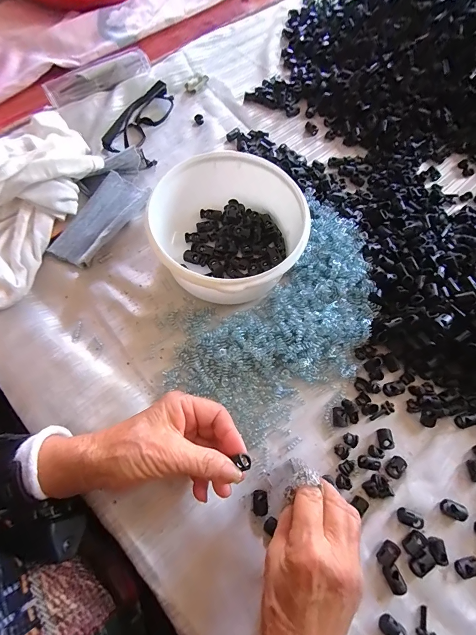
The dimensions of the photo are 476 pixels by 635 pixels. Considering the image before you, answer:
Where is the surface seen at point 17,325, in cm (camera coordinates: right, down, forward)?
(-23.4, 0.8, 34.2)

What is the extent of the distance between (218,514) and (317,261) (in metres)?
0.273

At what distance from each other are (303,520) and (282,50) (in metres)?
0.655

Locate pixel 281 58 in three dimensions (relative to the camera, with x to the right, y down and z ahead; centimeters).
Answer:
(7.1, -42.0, 52.5)

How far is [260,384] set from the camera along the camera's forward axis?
0.330m

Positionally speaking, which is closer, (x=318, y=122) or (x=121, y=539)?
(x=121, y=539)

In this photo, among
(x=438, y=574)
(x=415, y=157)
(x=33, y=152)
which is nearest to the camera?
(x=438, y=574)

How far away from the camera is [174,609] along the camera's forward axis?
26.6 centimetres

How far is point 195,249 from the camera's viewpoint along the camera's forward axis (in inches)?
15.01

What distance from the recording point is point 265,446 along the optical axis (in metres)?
0.314

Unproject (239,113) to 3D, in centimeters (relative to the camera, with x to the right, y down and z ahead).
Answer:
(0.2, -30.7, 48.6)

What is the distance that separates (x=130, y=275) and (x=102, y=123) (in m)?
0.244

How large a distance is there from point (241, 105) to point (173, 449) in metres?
0.489

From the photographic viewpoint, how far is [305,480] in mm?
258

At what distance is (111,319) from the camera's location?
35.8cm

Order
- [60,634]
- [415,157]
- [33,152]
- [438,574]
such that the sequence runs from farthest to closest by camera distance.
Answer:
[415,157]
[33,152]
[438,574]
[60,634]

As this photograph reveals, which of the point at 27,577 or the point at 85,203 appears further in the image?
the point at 85,203

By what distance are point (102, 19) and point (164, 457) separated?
73.4 cm

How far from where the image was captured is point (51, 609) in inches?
9.69

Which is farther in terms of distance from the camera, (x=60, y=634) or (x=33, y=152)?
(x=33, y=152)

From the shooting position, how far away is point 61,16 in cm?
56.6

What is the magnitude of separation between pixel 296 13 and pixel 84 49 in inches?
14.23

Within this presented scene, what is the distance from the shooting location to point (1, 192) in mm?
346
